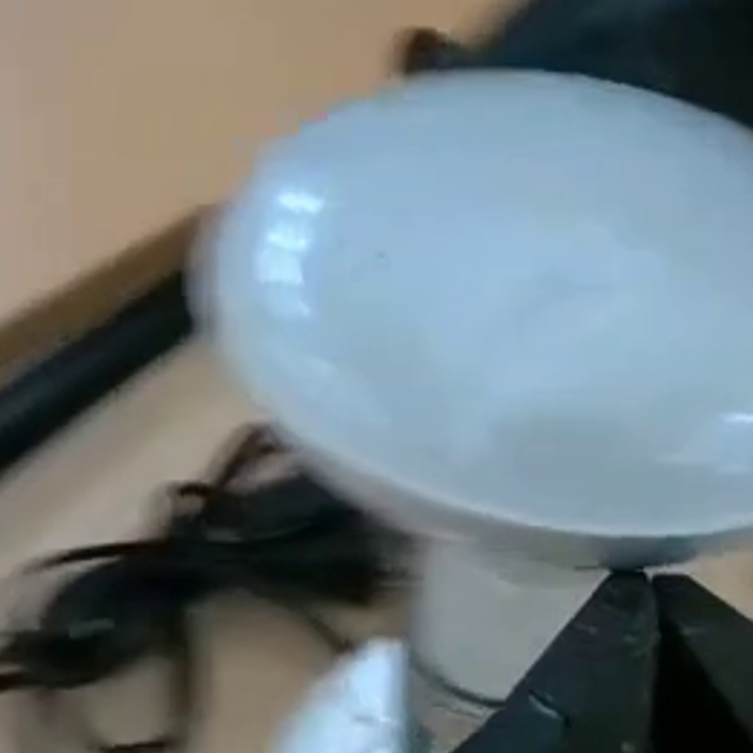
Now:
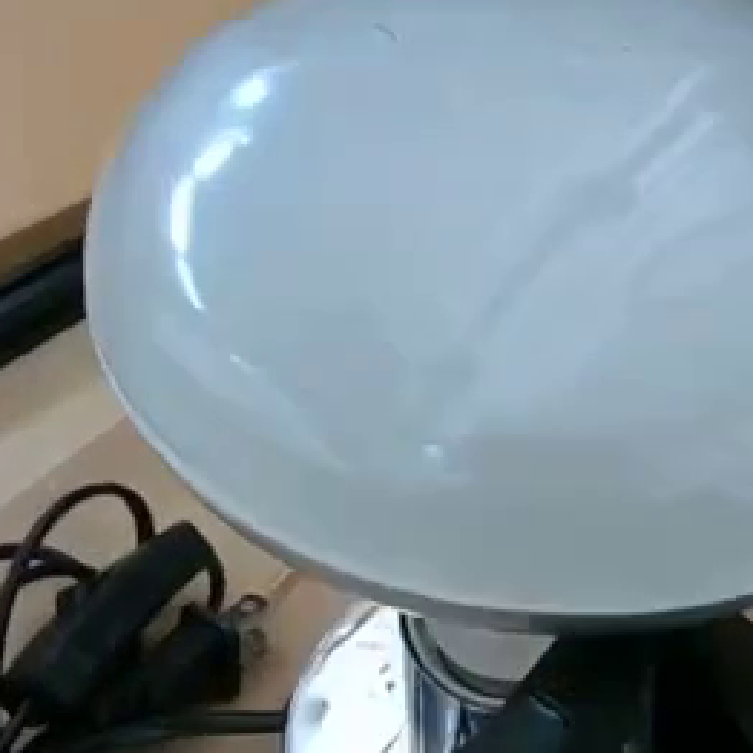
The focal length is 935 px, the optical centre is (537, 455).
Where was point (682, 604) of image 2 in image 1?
moved
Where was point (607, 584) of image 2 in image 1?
moved
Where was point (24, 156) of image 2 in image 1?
[108, 187]
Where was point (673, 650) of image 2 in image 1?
on the gripper
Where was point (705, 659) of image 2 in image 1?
on the gripper
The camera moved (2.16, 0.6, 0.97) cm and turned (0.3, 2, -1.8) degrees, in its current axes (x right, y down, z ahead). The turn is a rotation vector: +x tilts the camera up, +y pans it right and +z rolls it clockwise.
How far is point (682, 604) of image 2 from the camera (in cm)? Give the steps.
In image 1: it moved, so can't triangulate
Depth by eye ≈ 8.1 cm
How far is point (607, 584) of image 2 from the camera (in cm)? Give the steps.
In image 1: it moved, so can't triangulate
Depth by eye ≈ 8.2 cm
